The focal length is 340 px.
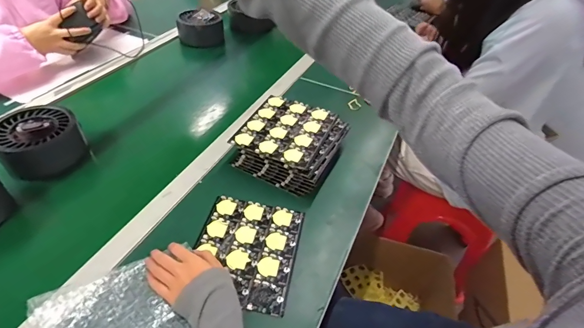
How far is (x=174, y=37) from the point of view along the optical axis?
41.81 inches

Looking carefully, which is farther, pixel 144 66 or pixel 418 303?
pixel 418 303

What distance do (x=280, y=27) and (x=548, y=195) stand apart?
0.784 feet

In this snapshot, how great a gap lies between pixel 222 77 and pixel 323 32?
3.085 feet

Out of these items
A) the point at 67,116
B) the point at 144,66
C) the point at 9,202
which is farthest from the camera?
the point at 144,66

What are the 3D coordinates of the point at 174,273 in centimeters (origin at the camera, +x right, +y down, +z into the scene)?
(-16.0, 14.8, 46.1)

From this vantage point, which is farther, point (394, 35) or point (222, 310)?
point (222, 310)

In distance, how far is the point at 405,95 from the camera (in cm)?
28.6

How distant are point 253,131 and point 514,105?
0.822 m

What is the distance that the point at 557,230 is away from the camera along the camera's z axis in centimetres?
19.7

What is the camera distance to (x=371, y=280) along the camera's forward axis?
1279mm

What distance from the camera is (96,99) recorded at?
104.5 centimetres

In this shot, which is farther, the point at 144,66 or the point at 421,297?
the point at 421,297

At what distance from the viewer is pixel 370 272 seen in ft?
4.122

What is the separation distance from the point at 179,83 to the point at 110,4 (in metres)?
0.295

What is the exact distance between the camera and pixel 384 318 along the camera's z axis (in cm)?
53.3

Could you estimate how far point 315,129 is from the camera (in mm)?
673

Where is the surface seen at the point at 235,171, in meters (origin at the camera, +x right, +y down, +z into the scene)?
(-0.111, 0.015, 0.664)

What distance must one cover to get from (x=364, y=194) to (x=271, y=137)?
0.211 metres

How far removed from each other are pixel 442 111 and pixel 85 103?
1.076m

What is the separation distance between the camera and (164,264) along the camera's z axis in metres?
0.471

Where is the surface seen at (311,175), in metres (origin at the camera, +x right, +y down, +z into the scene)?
(0.034, 0.019, 0.595)

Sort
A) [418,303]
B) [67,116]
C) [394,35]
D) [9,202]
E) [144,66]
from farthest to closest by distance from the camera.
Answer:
[418,303], [144,66], [67,116], [9,202], [394,35]
